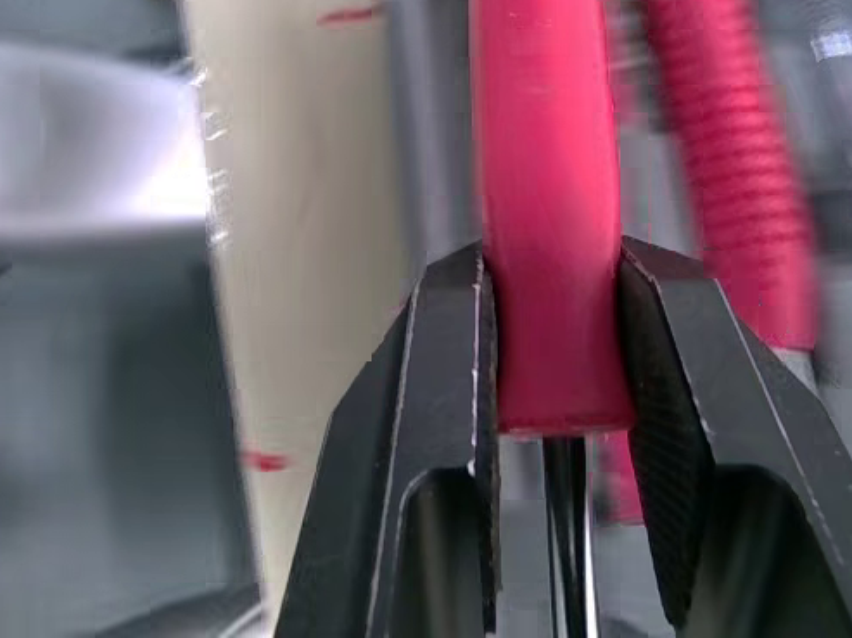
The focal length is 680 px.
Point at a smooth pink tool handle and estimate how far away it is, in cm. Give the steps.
Pixel: (536, 70)
Edge pixels: (476, 161), (616, 151)
Size in the image = sqrt((616 - 476)^2 + (161 - 151)^2) = 140 px
True size: about 1.9 cm
Depth = focal length * true size / size in the image = 680 * 1.9 / 140 = 9.2 cm
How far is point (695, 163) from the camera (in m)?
0.141
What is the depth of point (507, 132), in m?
0.092
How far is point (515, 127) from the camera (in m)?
0.091
